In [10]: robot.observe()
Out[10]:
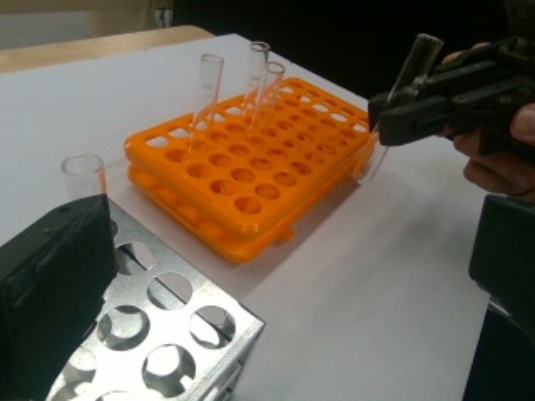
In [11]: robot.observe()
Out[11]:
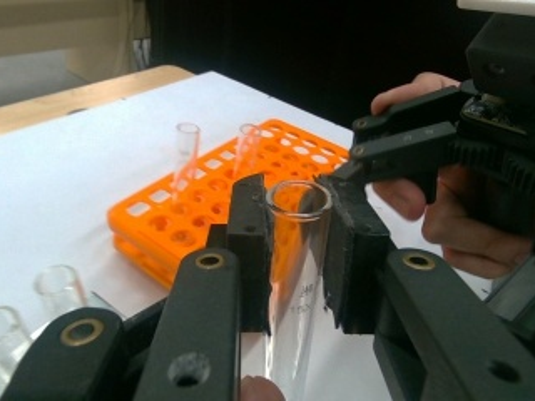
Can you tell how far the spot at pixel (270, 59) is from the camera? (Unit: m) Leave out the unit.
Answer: 1.286
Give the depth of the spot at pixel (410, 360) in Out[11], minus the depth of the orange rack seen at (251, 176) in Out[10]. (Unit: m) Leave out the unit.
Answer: -0.196
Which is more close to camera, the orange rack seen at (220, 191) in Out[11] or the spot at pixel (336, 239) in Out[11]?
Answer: spot at pixel (336, 239) in Out[11]
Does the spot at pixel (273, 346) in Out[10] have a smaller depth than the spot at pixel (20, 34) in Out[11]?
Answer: Yes.
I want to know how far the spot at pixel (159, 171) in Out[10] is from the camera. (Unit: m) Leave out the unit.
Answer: 0.250
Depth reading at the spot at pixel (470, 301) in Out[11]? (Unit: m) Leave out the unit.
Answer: 0.062
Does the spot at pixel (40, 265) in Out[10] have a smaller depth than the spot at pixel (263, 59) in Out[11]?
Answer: Yes.
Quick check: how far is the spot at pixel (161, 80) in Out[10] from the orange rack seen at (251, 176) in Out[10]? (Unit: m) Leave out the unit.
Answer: 0.252
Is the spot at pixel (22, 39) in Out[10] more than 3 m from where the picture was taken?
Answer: No.
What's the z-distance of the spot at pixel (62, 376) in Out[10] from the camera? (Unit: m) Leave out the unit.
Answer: 0.117
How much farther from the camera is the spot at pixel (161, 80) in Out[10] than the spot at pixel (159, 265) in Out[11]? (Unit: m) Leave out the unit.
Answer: 0.184
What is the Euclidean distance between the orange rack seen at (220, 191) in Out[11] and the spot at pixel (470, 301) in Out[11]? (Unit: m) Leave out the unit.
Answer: 0.254
